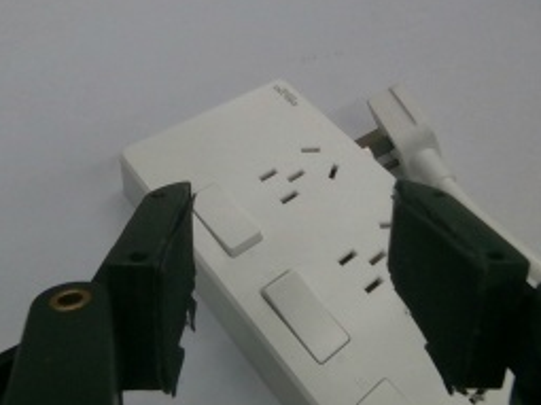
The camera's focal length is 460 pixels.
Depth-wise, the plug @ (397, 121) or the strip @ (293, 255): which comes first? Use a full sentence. When the plug @ (397, 121) and the strip @ (293, 255) are compared by distance to the camera, the closer is the strip.
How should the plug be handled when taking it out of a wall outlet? Grip the body of the plug firmly and pull it straight out instead of tugging on the cord.
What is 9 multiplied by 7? 9 multiplied by 7 is 63.
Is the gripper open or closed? It is open.
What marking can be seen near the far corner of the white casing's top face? There is a small patch of dark printed lettering near that corner.
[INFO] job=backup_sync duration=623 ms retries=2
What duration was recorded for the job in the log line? The recorded duration was 623 ms.
